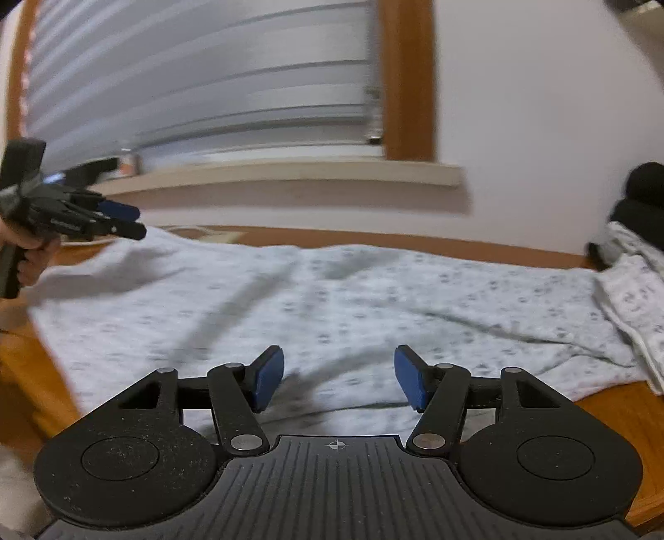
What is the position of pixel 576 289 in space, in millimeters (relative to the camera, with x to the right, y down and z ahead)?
(232, 13, 238)

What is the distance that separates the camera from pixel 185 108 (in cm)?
50.6

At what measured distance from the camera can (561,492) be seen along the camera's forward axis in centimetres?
3.4

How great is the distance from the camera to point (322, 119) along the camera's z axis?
1.558 feet

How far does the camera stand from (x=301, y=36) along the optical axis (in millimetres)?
412

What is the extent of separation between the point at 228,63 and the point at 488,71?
44.6 centimetres

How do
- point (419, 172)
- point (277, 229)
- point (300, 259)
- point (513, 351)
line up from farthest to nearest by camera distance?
point (277, 229), point (419, 172), point (300, 259), point (513, 351)

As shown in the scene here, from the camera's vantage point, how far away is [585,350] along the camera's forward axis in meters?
0.171

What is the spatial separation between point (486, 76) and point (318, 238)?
342 millimetres

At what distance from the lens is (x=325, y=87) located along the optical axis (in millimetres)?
449

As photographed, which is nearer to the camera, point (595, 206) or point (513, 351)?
point (513, 351)

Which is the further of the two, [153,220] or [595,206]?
[153,220]

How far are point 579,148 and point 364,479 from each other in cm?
52.1

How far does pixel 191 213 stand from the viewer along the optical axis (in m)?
0.524

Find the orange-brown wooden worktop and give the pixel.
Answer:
[614,416]

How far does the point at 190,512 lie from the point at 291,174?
1.375ft

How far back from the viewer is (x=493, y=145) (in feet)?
1.227

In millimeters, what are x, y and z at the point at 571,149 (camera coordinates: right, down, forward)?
(352, -191, 342)
